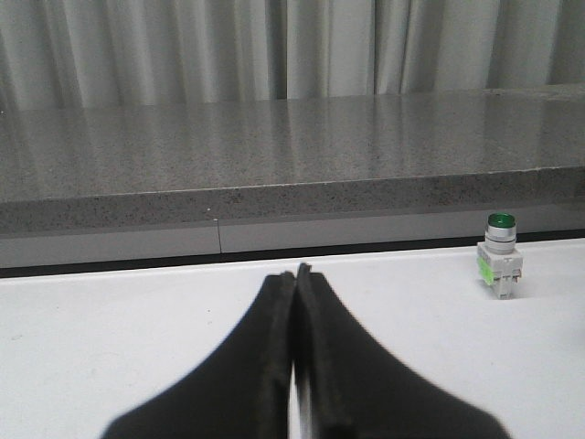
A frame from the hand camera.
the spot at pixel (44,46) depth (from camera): 107.6 cm
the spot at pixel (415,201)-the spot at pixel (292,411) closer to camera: the spot at pixel (292,411)
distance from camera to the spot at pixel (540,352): 37.4 cm
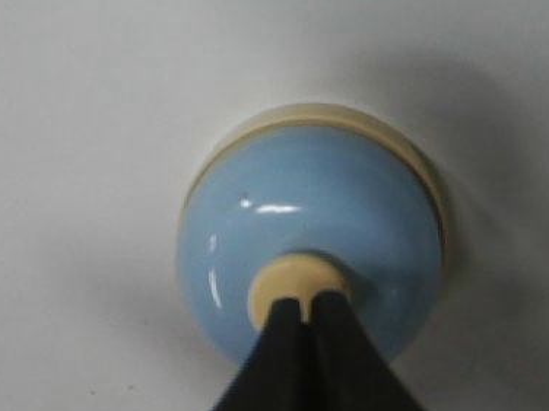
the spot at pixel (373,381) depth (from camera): 8.7 cm
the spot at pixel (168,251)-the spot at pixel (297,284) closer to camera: the spot at pixel (297,284)
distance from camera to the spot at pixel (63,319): 19.3 cm
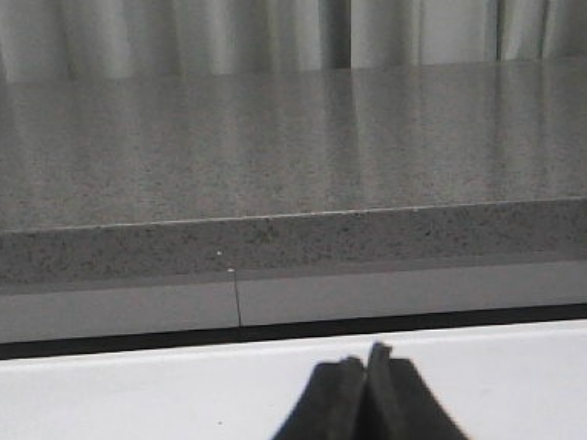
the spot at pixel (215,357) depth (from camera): 52.7 cm
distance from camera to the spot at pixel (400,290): 53.9 cm
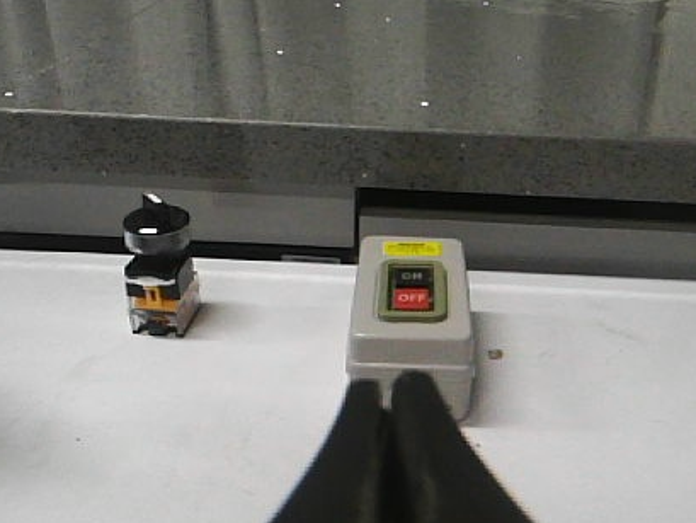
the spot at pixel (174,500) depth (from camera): 36.4 cm
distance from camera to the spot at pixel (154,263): 44.9 cm
